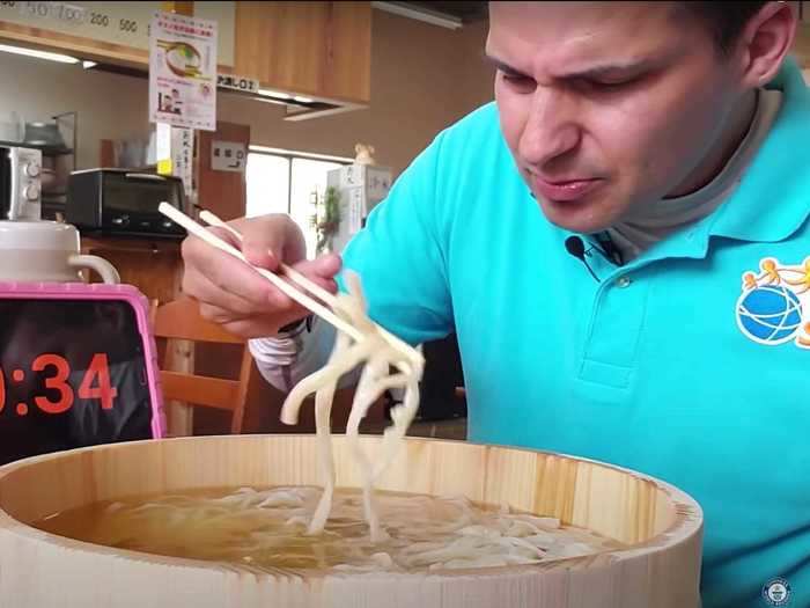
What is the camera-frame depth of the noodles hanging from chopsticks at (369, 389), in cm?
72.6
